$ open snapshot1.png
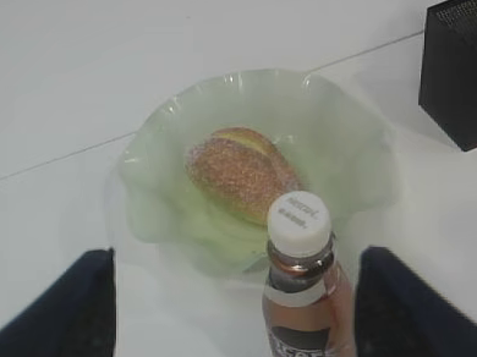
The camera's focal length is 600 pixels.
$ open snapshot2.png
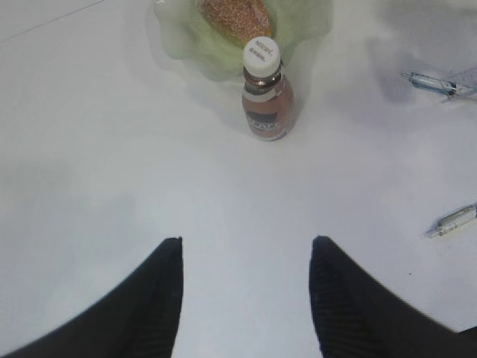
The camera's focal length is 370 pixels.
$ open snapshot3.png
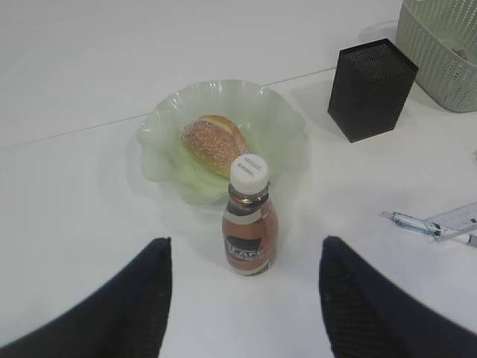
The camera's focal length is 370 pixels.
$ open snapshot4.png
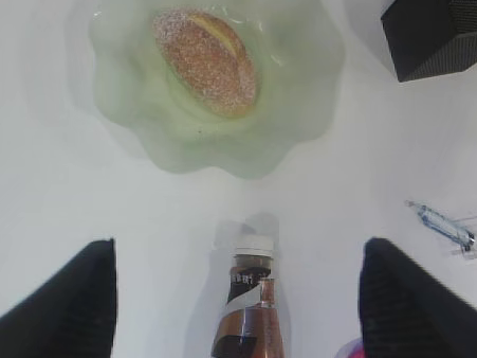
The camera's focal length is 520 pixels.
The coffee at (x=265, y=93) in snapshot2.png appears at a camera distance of 13.9 inches.
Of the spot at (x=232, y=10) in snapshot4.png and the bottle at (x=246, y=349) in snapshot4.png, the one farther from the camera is the spot at (x=232, y=10) in snapshot4.png.
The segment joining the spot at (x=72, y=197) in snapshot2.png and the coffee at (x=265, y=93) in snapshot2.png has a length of 11.8 inches.
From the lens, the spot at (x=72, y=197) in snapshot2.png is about 19.2 inches away.
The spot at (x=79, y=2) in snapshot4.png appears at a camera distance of 18.9 inches.
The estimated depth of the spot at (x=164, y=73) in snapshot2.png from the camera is 20.1 inches.
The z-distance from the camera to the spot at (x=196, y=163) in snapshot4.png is 17.2 inches.
